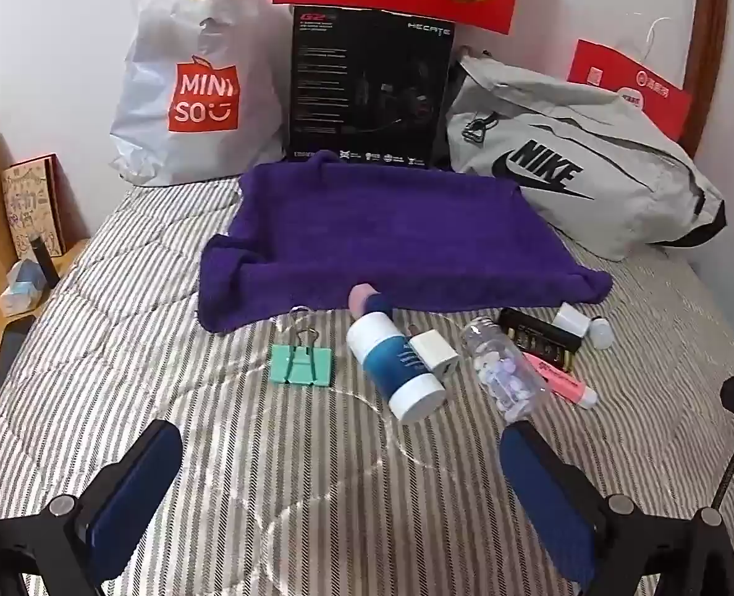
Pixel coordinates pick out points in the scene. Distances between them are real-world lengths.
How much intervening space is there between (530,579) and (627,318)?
0.30m

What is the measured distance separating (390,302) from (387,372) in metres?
0.09

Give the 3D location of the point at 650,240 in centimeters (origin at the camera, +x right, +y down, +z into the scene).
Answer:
(41.7, -8.9, 43.8)

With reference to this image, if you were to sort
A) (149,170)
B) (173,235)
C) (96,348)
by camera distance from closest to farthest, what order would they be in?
(96,348) → (173,235) → (149,170)

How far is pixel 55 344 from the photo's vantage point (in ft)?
0.80

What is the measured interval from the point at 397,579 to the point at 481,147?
20.03 inches

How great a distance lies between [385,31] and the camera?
0.40m

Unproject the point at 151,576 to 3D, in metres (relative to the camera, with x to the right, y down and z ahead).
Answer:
(-0.117, 0.154, 0.142)

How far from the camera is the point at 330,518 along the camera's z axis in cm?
18.8

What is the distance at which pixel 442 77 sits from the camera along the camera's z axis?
0.45m

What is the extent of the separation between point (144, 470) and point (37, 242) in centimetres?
65.1

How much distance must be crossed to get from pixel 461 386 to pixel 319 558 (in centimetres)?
15.6

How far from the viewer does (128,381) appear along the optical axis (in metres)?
0.24

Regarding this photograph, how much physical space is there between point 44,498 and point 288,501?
170mm

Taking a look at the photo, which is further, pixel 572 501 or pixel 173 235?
pixel 173 235

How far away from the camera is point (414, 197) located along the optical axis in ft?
1.51

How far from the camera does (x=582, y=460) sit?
0.737ft

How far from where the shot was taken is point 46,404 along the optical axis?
0.20m

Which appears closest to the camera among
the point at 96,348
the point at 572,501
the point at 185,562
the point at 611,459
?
the point at 572,501

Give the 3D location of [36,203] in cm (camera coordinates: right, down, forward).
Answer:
(-65.2, -20.2, 52.7)

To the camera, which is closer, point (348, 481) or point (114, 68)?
point (348, 481)

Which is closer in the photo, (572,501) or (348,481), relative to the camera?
(572,501)

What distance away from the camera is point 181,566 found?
5.97 inches
